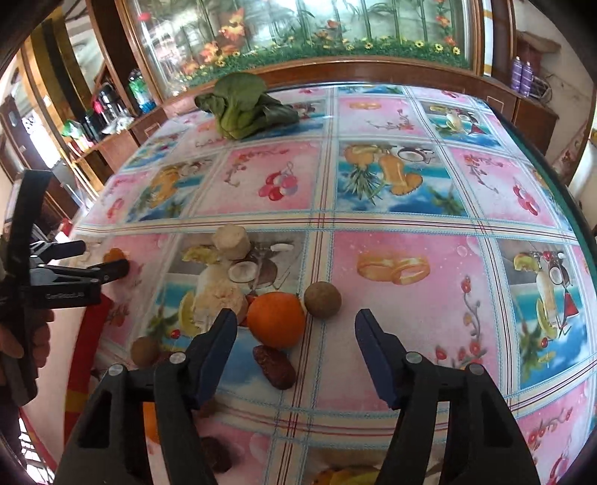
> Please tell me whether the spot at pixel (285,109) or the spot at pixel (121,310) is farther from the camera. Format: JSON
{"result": "spot at pixel (285,109)"}
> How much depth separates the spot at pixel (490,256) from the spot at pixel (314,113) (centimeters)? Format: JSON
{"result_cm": 18}
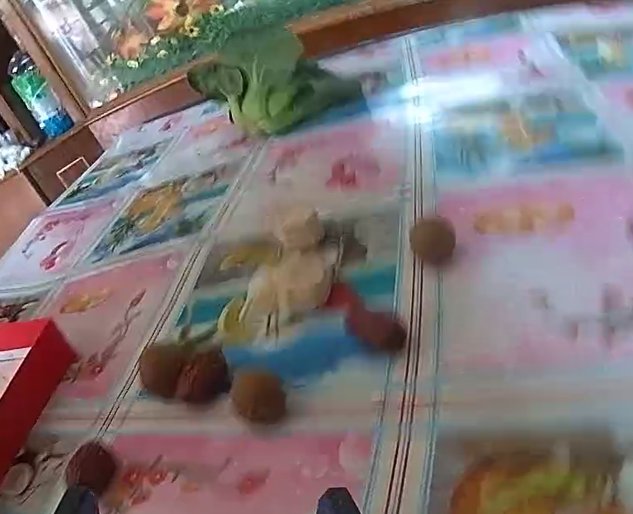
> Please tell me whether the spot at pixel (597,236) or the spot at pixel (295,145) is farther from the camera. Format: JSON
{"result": "spot at pixel (295,145)"}
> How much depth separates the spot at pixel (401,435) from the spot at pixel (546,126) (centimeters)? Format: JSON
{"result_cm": 15}
